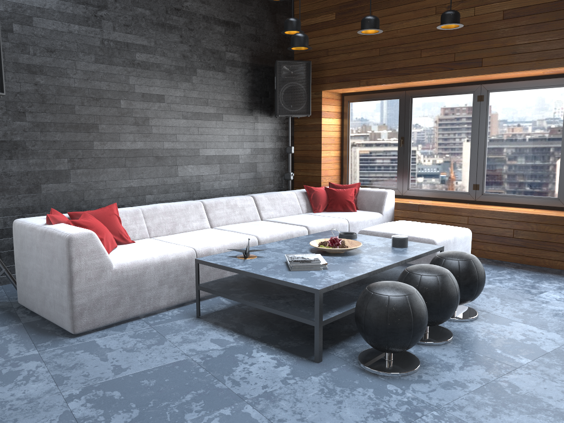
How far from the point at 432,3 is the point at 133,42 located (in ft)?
10.8

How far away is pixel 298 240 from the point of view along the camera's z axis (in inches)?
161

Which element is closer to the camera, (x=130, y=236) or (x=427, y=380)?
(x=427, y=380)

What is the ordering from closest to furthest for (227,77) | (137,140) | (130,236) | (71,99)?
1. (130,236)
2. (71,99)
3. (137,140)
4. (227,77)

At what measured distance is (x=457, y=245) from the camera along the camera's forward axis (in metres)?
4.42

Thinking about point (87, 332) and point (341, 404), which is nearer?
point (341, 404)

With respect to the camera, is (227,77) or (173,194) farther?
(227,77)

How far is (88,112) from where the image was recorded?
4763 mm

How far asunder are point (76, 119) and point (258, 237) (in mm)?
2114

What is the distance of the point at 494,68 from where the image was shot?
5.07 meters

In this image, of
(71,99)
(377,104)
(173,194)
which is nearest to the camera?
(71,99)

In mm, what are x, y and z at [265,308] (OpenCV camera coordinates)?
(-100, 607, 3020)

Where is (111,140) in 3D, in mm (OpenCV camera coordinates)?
(-1732, -709, 4964)

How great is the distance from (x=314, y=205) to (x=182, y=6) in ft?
8.83

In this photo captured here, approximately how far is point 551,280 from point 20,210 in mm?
4854

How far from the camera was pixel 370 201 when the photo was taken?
19.4 feet

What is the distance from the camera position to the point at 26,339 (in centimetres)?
313

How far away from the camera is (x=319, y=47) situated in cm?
656

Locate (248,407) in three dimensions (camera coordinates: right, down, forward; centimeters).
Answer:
(-16, 93, 230)

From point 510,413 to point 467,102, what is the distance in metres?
4.30

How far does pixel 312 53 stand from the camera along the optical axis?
21.8 feet

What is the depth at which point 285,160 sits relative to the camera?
272 inches

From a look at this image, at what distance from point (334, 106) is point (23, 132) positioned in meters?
3.98
